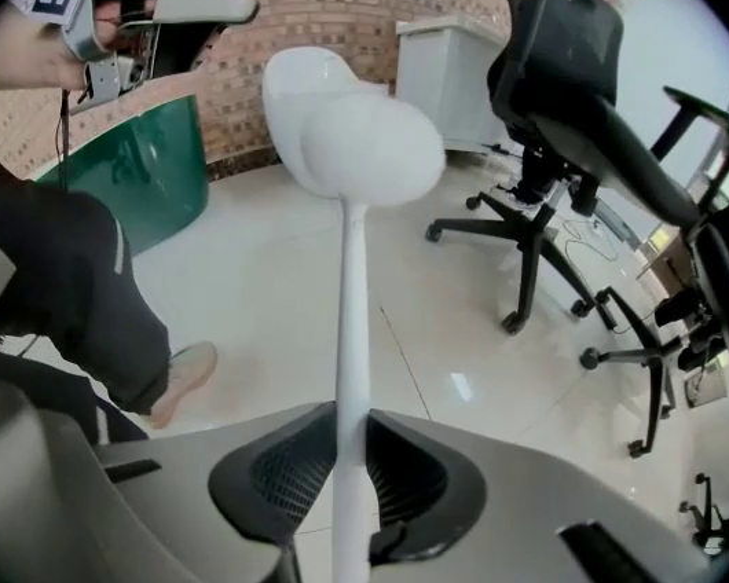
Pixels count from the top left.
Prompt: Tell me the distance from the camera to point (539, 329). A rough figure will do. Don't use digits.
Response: five hundred thirty-nine millimetres

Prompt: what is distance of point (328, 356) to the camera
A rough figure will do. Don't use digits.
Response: four hundred seventy-one millimetres

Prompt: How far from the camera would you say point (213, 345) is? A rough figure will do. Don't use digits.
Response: four hundred fifty-seven millimetres

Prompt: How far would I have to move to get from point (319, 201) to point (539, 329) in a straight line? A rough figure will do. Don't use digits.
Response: nine hundred sixty-seven millimetres

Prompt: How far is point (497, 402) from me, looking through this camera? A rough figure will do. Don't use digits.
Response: four hundred sixteen millimetres

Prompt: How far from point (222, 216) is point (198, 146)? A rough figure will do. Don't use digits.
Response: three hundred forty-eight millimetres

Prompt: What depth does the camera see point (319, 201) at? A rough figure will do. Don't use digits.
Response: eight hundred seventy-two millimetres

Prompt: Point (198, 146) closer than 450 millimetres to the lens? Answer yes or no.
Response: no

